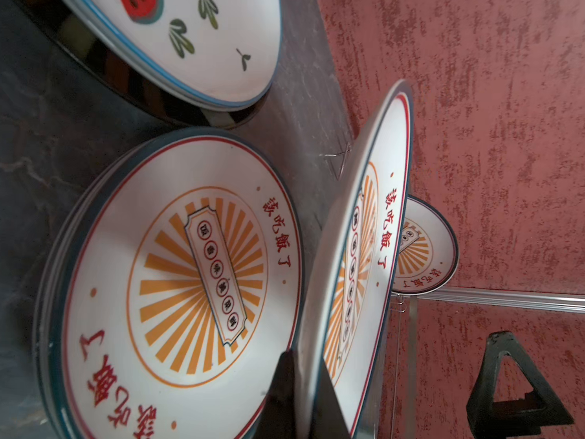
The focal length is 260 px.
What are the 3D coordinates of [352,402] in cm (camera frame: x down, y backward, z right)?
(11.0, -17.2, 3.9)

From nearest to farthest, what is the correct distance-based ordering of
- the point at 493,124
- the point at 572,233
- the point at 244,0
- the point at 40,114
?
the point at 40,114, the point at 244,0, the point at 493,124, the point at 572,233

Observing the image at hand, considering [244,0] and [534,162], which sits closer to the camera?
[244,0]

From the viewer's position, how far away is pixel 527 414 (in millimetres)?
194

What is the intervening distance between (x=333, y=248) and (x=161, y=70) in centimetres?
11.7

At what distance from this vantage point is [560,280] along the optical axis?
2.275ft

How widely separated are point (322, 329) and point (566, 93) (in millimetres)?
594

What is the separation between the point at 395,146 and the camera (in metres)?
0.164

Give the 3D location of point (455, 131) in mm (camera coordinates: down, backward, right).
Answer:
(-162, -510, 323)

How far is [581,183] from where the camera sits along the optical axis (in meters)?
0.498

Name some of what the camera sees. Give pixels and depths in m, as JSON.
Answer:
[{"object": "sunburst plate", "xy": [375, 224], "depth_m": 0.184}]

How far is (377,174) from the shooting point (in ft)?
0.532

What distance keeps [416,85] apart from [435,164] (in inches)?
6.82

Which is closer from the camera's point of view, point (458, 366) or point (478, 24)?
point (478, 24)

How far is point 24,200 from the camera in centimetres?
12.0

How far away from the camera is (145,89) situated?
0.147 metres

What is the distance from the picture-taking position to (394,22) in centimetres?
42.8

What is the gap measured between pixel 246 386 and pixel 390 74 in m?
0.513
